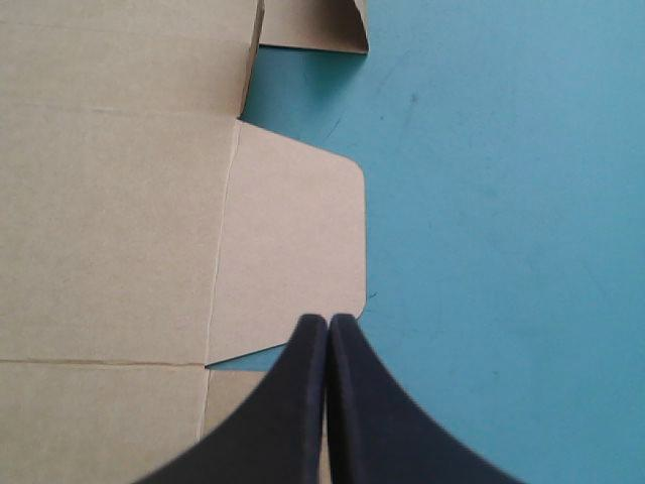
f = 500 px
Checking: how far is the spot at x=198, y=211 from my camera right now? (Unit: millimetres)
345 millimetres
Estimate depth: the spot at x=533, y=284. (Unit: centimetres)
34.2 centimetres
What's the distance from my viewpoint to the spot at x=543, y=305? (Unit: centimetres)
33.5 centimetres
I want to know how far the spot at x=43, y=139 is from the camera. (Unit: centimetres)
36.3 centimetres
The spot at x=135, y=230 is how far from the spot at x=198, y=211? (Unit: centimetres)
4.2 centimetres
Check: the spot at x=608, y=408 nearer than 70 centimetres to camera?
yes
